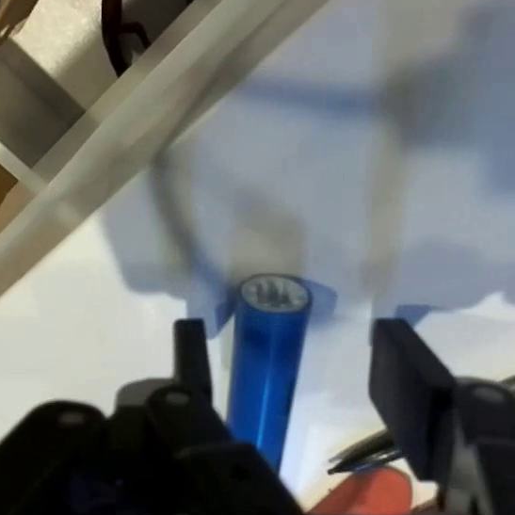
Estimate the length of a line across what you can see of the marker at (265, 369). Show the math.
True span ≈ 1.7 cm
Endpoints: (232, 363), (297, 376)
Apparent span = sqrt((297 - 232)^2 + (376 - 363)^2) = 66 px
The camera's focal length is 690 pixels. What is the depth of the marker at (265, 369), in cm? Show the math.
Distance = focal length * true span / apparent span = 690 * 1.7 / 66 = 17.8 cm
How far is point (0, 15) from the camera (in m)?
0.324
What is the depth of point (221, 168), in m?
0.161
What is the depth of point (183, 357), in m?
0.147
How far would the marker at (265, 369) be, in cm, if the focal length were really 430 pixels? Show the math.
Distance = focal length * true span / apparent span = 430 * 1.7 / 66 = 11.1 cm
